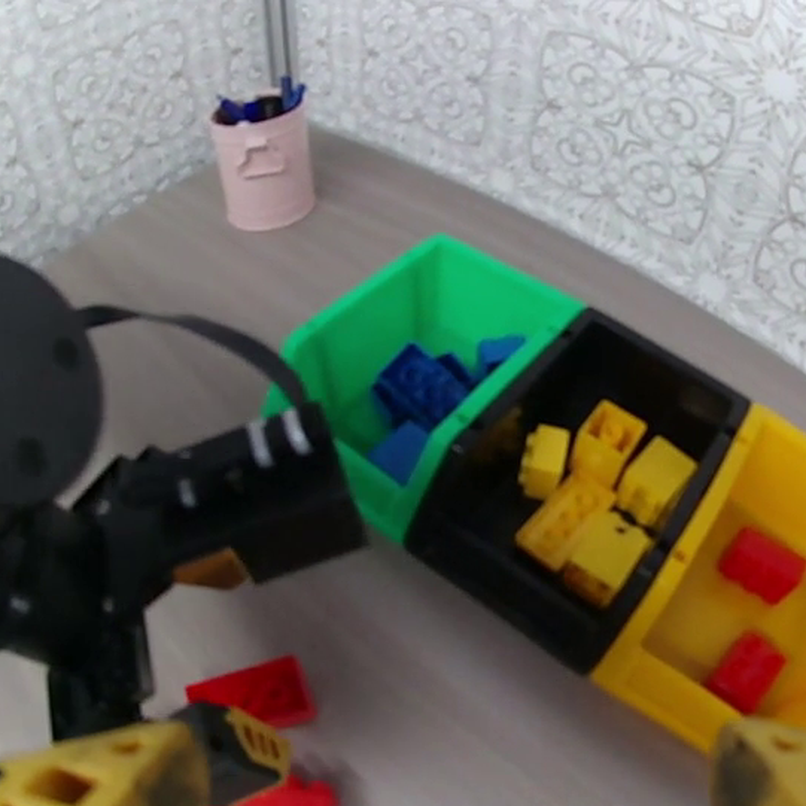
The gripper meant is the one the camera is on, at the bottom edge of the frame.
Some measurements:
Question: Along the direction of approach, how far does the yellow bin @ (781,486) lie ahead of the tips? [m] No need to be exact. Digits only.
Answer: 0.25

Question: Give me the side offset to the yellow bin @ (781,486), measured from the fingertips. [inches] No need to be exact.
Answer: right: 8

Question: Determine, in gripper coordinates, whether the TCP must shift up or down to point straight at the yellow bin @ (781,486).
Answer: down

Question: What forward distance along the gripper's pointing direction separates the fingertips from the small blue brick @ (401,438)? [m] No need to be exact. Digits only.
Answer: 0.28

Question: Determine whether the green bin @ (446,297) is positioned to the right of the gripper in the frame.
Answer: No.

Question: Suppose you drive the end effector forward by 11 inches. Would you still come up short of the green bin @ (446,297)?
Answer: Yes.

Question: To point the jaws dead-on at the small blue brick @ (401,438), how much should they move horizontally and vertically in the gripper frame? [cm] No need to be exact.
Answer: left: 4, down: 7

